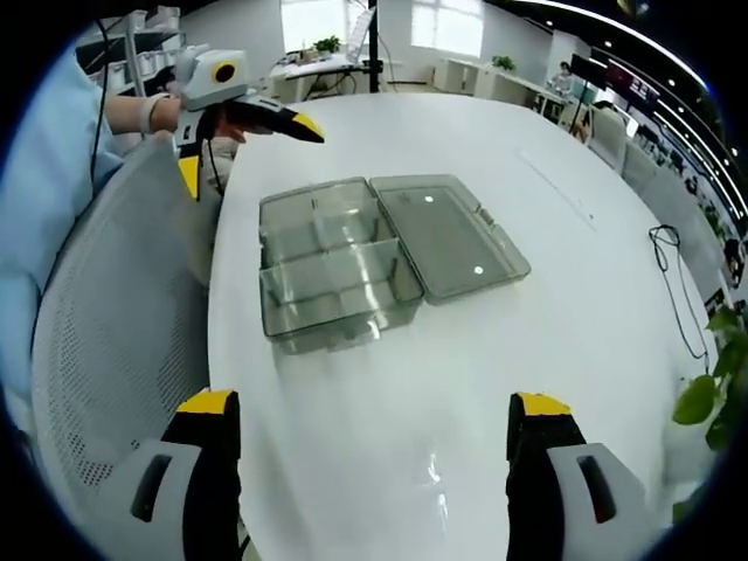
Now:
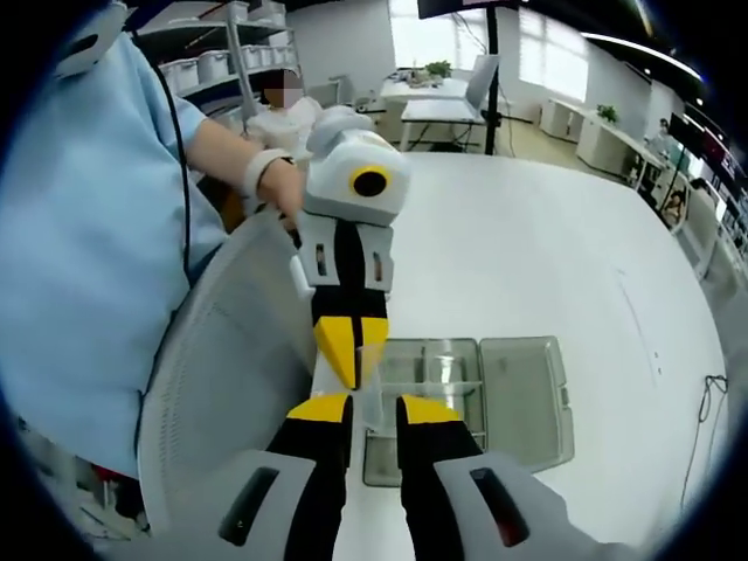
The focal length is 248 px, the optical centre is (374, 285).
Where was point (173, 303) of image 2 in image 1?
[78, 206]
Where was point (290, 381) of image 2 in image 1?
[190, 291]
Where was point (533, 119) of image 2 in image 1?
[426, 80]
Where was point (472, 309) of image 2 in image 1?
hidden
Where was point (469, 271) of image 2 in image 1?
[354, 158]
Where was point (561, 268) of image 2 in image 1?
[450, 147]
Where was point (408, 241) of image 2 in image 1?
[293, 152]
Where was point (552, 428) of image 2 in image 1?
[488, 248]
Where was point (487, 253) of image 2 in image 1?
[371, 144]
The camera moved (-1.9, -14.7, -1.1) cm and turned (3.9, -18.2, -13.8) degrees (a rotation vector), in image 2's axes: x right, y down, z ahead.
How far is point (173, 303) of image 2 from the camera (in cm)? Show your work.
Match in image 1: (78, 206)
Lens distortion: too large to triangulate
Depth by eye: about 18.1 cm
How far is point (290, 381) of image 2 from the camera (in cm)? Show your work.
Match in image 1: (190, 291)
Lens distortion: too large to triangulate
Depth by eye: about 30.1 cm
